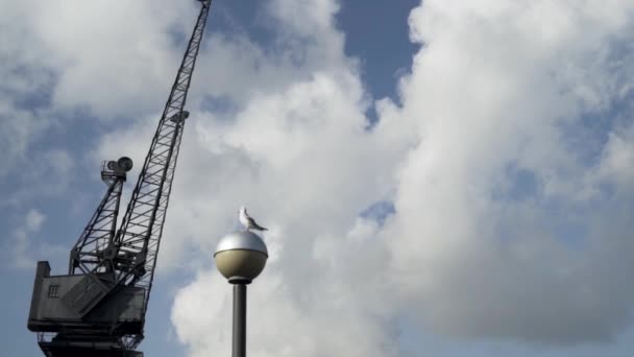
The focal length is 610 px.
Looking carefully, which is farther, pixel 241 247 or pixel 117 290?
pixel 117 290

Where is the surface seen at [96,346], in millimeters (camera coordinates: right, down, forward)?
(-19901, 15103, 54750)

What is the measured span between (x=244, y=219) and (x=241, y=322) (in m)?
1.77

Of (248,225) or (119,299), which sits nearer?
(248,225)

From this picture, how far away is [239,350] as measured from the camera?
916cm

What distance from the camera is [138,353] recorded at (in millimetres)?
57562

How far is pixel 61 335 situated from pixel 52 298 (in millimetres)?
3467

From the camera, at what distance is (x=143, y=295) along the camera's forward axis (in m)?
56.7

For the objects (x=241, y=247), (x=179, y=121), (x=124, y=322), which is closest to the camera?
(x=241, y=247)

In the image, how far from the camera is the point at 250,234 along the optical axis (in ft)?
30.9

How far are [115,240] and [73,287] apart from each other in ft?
20.4

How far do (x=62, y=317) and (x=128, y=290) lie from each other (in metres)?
6.07

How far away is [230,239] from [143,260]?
52621 millimetres

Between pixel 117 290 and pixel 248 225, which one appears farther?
pixel 117 290

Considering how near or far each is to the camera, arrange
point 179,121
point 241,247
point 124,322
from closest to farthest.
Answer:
1. point 241,247
2. point 124,322
3. point 179,121

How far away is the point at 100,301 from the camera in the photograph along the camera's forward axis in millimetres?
54656

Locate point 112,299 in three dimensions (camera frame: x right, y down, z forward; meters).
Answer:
(-18.80, 11.05, 55.66)

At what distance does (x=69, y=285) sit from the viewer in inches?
2174

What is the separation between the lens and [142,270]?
58.8 meters

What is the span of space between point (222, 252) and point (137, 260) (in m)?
52.6

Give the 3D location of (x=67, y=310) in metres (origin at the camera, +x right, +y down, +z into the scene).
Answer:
(-22.37, 11.81, 54.34)

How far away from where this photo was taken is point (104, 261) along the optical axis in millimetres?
58000

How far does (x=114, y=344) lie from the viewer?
55.0m
